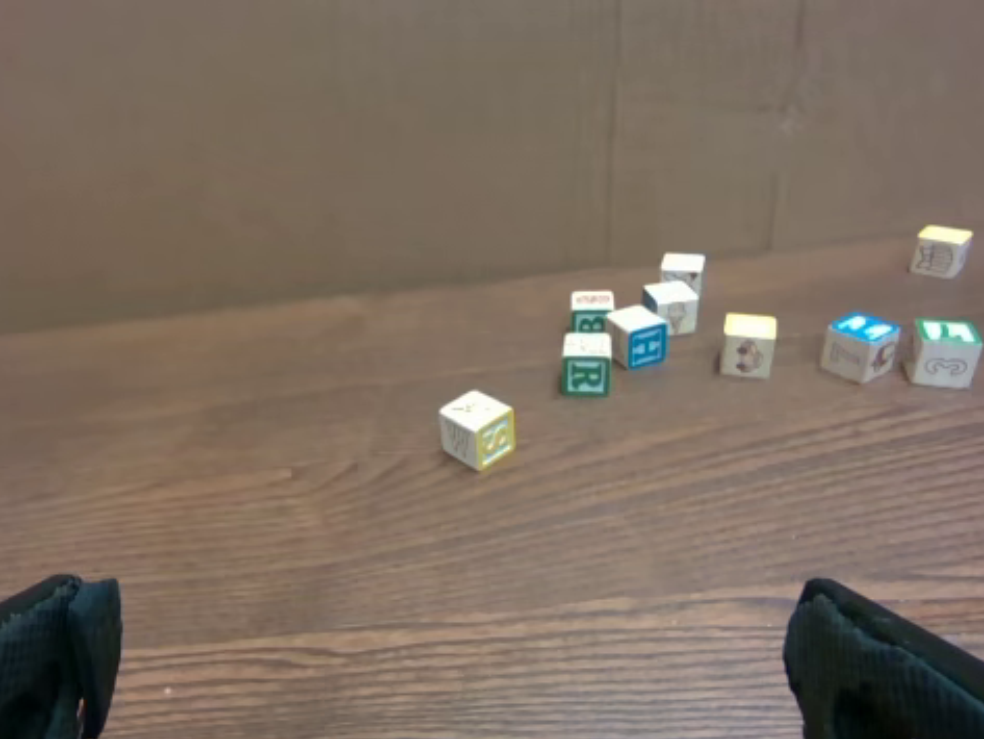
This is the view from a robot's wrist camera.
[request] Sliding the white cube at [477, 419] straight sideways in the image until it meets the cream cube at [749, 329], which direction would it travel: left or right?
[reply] Right.
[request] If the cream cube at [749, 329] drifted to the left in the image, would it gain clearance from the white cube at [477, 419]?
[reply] No.
